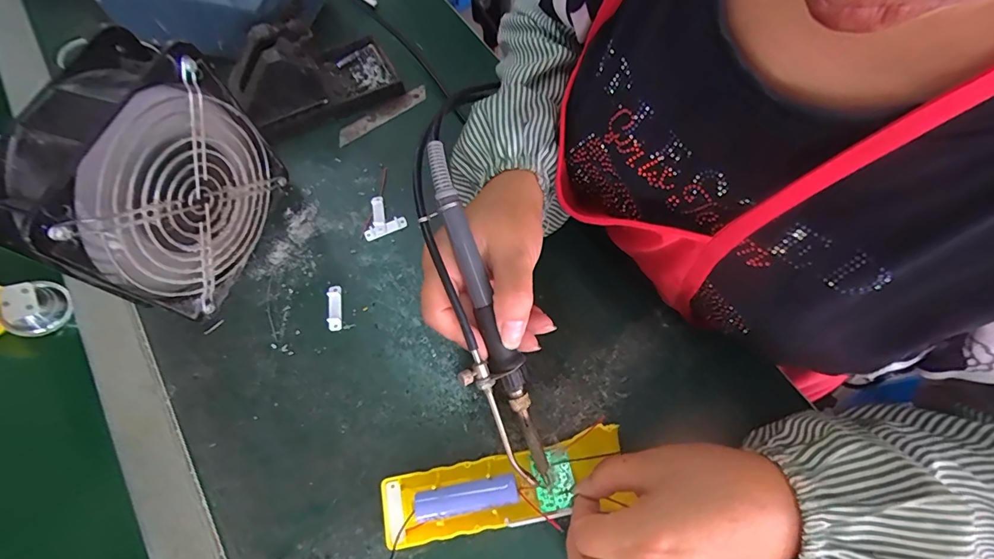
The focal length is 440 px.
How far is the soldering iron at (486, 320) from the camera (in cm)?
24.6
